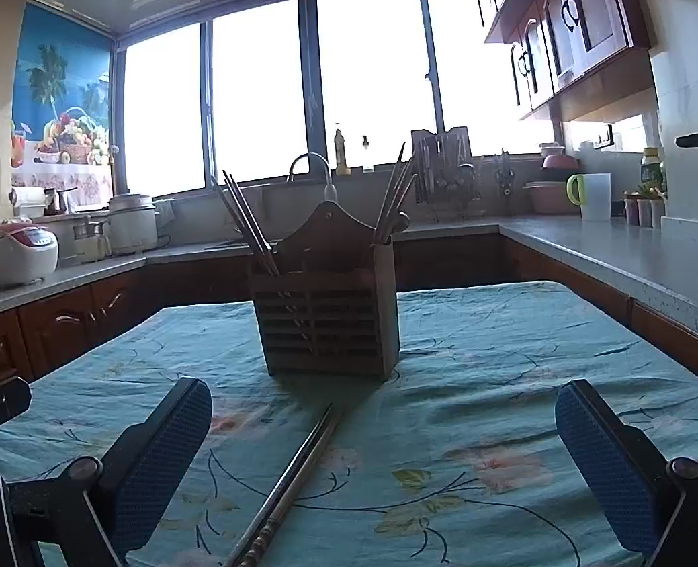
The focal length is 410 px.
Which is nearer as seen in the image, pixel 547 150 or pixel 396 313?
pixel 396 313

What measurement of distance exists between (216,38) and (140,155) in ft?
2.875

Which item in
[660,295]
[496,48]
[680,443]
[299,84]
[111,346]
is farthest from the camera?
[299,84]

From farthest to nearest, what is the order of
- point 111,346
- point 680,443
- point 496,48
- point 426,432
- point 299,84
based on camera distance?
point 299,84, point 496,48, point 111,346, point 426,432, point 680,443

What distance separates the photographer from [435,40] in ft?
6.389

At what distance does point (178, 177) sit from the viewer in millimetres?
2307

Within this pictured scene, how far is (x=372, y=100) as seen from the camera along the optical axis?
206.3 cm

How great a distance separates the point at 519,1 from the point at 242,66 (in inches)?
62.59

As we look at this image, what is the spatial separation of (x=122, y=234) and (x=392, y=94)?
1586 mm

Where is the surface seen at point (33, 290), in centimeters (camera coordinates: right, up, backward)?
(-98.7, -3.8, -101.4)

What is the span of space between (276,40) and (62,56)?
4.297 feet

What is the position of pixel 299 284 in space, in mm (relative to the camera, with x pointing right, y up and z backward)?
(-51, -1, -427)

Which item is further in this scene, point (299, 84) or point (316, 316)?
point (299, 84)

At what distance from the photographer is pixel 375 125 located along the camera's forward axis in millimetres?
2081

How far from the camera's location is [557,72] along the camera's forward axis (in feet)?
3.922

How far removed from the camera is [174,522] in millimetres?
219

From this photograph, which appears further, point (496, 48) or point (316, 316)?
point (496, 48)

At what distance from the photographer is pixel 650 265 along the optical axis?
1.650ft

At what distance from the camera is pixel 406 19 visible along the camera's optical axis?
6.391ft

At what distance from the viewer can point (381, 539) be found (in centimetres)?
20.1

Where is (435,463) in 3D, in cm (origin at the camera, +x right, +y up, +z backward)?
(5.8, -12.6, -26.6)

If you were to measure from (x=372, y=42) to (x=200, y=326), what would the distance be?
77.14 inches

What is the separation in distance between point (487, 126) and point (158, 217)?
1.839 metres
